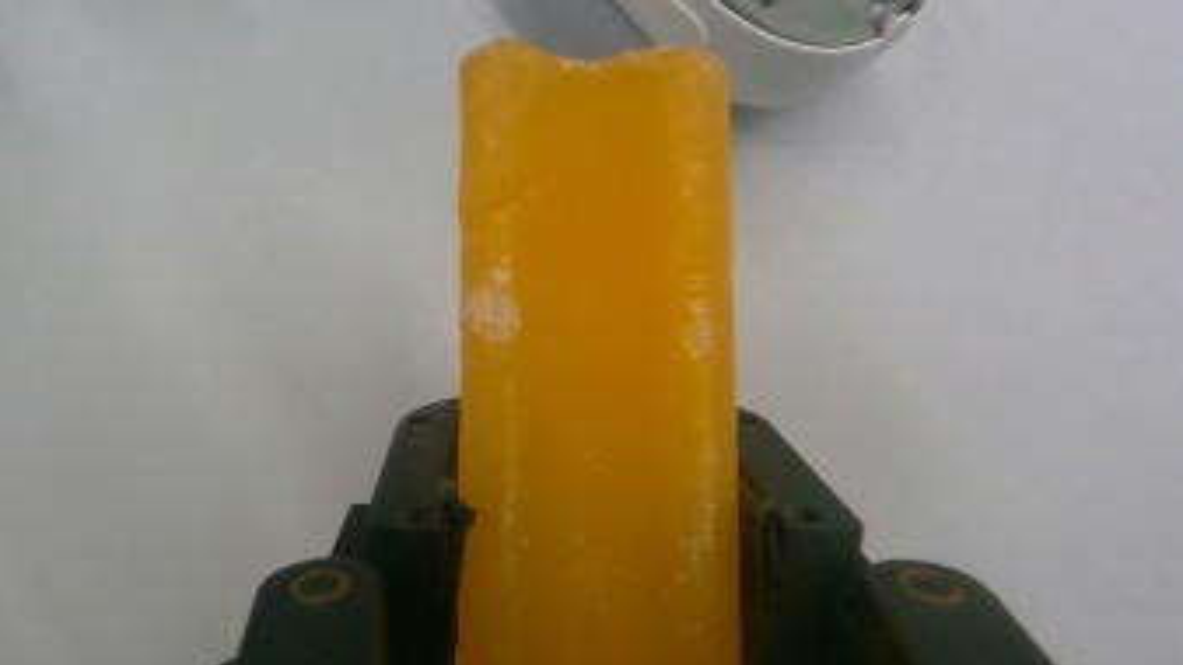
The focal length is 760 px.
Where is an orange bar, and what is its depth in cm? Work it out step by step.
Location: (600, 600)
Edges: (460, 441), (733, 441)
Span in pixels = 733 − 460 = 273 px
True span ≈ 3.0 cm
Depth = focal length × true span / span in pixels = 760 × 3.0 / 273 = 8.4 cm
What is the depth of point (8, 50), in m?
0.240
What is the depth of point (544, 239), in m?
0.085
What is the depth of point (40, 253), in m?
0.225
